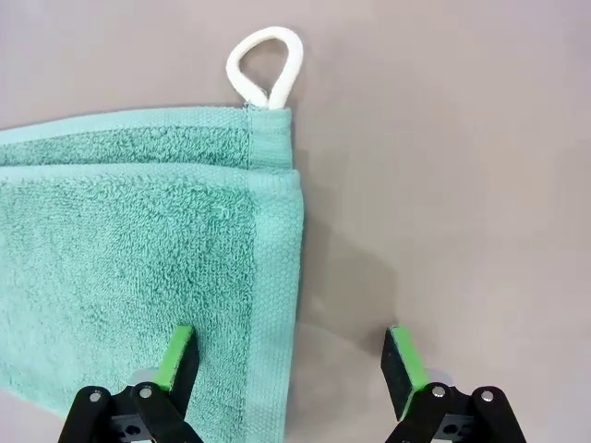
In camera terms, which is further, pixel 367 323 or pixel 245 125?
pixel 367 323

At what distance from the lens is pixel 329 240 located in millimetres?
130

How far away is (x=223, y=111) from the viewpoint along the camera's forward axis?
11.4 centimetres

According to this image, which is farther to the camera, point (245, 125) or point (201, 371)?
point (201, 371)

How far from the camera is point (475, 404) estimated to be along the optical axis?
7.5 centimetres

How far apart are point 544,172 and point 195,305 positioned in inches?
6.55

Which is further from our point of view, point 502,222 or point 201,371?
point 201,371

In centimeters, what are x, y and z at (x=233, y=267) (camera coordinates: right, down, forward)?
(-2.6, 1.5, 13.3)

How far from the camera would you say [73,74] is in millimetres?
110

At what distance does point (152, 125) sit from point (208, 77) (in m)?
0.03

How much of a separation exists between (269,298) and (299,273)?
0.055 ft

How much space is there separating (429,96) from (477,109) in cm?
2.1

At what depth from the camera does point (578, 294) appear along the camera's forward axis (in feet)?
0.44

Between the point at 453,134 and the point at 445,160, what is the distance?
0.035 ft

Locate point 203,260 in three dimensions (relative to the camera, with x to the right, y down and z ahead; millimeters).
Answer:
(-38, 13, 132)

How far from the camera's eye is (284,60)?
0.358 ft

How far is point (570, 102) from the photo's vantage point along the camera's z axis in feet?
0.34

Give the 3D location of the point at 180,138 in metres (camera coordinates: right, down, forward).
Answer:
(-0.044, -0.034, 0.118)

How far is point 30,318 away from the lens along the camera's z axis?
0.497ft

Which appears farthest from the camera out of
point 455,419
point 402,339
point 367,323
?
point 367,323

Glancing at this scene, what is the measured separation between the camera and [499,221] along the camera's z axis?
0.410 ft

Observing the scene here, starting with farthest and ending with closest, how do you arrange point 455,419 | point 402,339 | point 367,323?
point 367,323 → point 402,339 → point 455,419

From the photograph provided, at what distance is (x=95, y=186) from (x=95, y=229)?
0.02 m
